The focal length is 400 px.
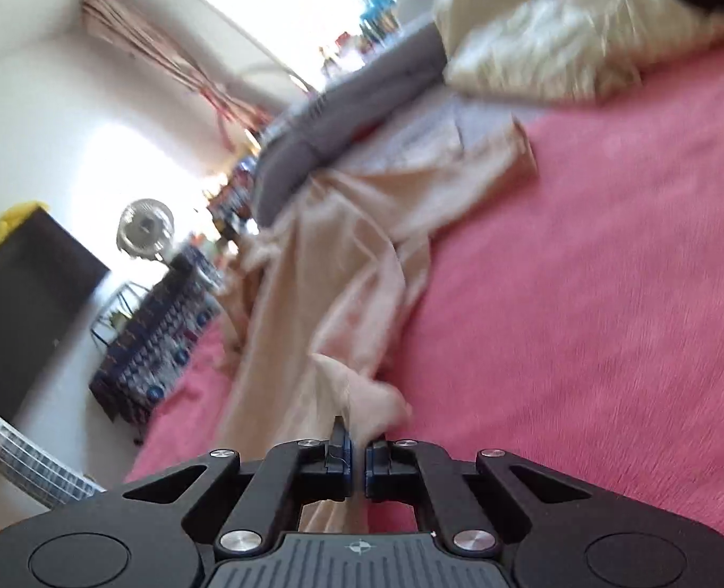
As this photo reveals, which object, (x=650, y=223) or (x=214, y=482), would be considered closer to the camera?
(x=214, y=482)

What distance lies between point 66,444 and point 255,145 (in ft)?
6.266

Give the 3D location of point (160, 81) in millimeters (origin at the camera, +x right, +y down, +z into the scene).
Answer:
(-1371, -1506, 2207)

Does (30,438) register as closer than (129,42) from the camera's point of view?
Yes

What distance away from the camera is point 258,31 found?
6.898 ft

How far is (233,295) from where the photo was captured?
44.5cm

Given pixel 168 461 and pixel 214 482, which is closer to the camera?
pixel 214 482

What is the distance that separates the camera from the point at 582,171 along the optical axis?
10.70 inches

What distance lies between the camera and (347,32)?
2.449 metres

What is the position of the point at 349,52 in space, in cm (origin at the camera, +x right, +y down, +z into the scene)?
(-8.7, -172.4, 244.6)

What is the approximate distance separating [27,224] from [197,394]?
1.493 meters

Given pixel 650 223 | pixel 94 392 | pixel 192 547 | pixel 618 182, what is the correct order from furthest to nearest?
pixel 94 392 → pixel 618 182 → pixel 650 223 → pixel 192 547

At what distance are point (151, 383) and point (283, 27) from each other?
8.257 feet

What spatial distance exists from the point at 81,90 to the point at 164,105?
0.632 meters

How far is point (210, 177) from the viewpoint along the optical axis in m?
2.169

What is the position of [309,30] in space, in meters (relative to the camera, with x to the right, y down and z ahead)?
(-0.381, -2.001, 2.494)

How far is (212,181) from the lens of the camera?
212.0 centimetres

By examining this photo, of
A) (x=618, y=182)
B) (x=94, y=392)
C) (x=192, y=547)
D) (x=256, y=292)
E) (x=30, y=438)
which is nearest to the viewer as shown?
(x=192, y=547)

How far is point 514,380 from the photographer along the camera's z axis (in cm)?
19.3

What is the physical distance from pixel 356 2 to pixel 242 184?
167.0cm

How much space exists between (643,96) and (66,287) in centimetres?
186.2

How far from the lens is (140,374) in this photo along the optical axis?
130.6 cm

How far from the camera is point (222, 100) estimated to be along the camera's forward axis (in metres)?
2.248
